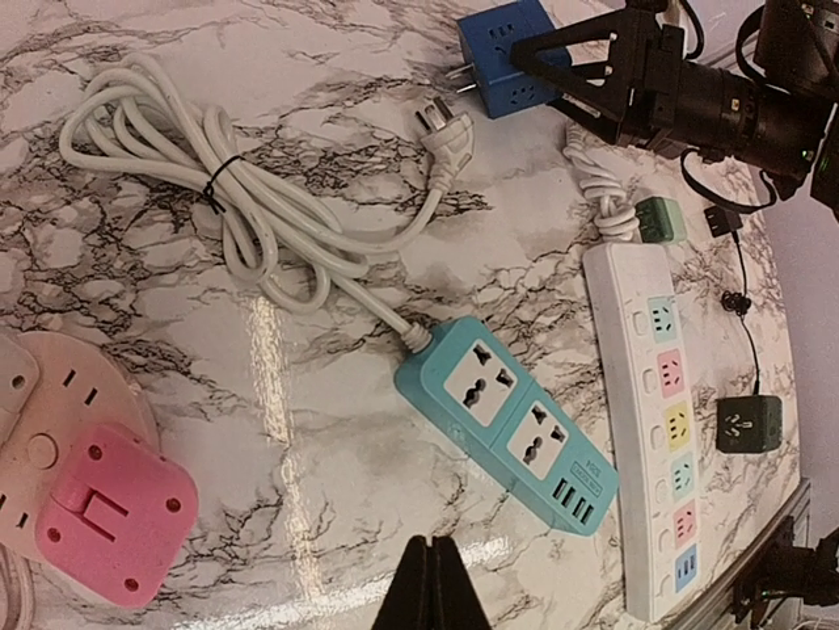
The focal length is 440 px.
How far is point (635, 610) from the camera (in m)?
0.277
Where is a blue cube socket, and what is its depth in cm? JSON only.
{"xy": [490, 32], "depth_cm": 24.3}
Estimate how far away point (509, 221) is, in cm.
29.1
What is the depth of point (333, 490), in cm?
21.1
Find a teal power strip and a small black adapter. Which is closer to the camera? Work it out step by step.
Teal power strip: pixel (464, 381), depth ≈ 22.0 cm
Small black adapter: pixel (750, 420), depth ≈ 34.3 cm
Compare the depths: 22.0 < 34.3
Closer: teal power strip
